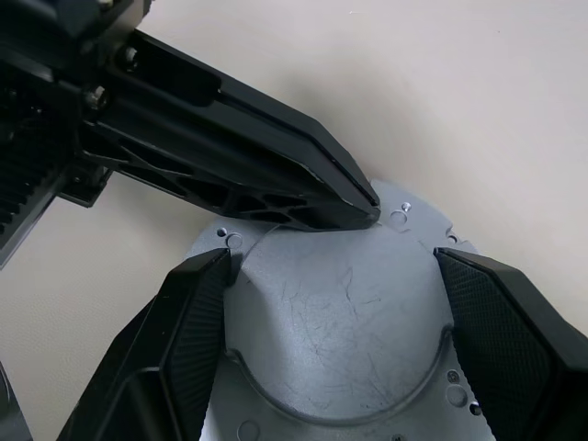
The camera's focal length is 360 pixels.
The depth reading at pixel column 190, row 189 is 0.089 metres.
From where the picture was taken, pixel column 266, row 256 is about 0.098 metres away.
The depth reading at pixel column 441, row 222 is 0.108 metres.
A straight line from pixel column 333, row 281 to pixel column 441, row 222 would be 0.040 metres long.
